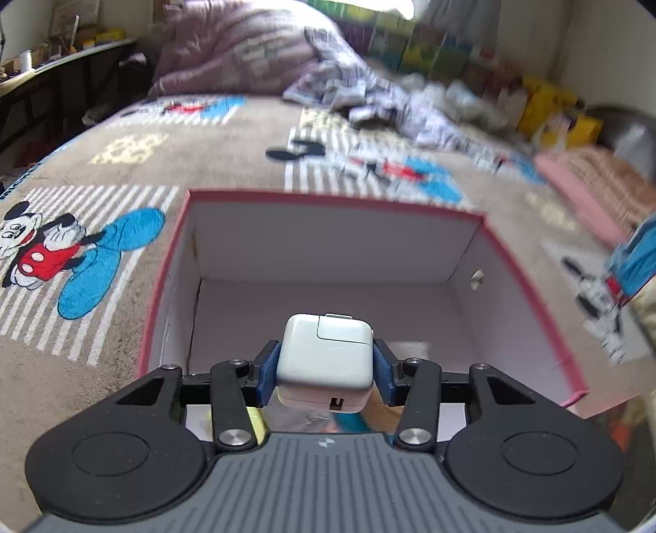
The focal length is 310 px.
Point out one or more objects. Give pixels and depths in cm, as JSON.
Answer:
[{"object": "white USB charger cube", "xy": [326, 357], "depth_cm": 12.4}, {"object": "open red-rimmed box", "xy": [529, 295], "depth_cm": 21.5}]

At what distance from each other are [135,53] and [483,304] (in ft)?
5.823

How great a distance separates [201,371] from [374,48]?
154.6 cm

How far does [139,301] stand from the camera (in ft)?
0.852

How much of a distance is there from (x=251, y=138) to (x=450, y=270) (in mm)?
459

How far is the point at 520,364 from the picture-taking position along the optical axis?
21.9 centimetres

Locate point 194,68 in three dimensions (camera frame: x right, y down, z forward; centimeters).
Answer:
(-42.2, -66.5, 76.3)

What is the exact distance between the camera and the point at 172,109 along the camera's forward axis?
65.8 cm

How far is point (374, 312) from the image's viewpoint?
0.300 meters

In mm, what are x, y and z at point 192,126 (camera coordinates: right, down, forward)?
(-296, -329, 582)

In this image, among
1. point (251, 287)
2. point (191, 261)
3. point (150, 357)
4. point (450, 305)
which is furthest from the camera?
point (450, 305)

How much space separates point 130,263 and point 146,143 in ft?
1.170

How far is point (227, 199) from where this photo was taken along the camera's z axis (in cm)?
23.0

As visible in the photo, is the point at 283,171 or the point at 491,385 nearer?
the point at 491,385

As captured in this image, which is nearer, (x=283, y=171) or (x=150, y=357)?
(x=150, y=357)

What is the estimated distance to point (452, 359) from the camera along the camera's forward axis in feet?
0.898

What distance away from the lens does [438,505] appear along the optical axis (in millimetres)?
40

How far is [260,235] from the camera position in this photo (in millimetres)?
260
